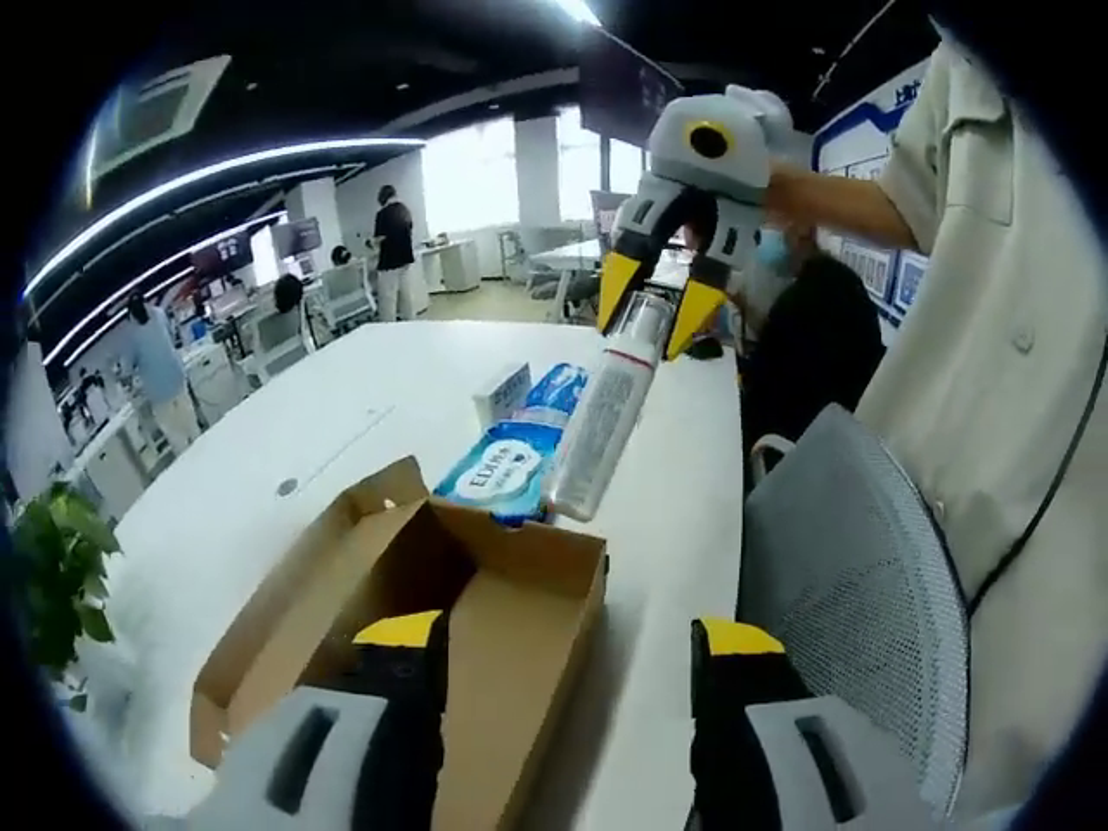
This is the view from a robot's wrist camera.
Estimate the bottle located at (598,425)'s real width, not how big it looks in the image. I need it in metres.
0.028 metres.
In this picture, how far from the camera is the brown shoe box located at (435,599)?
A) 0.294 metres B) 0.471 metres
A)
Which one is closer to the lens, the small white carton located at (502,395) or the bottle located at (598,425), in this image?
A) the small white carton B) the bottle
B)
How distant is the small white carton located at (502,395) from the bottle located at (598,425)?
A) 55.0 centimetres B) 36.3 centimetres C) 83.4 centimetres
B)
